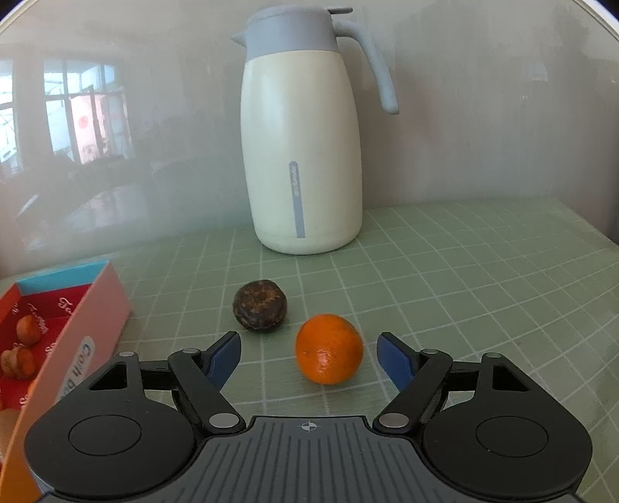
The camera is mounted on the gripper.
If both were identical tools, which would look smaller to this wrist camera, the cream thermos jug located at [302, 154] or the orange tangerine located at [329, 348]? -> the cream thermos jug
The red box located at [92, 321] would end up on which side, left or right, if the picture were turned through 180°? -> right
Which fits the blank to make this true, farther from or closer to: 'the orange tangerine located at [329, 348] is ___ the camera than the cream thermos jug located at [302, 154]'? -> closer to
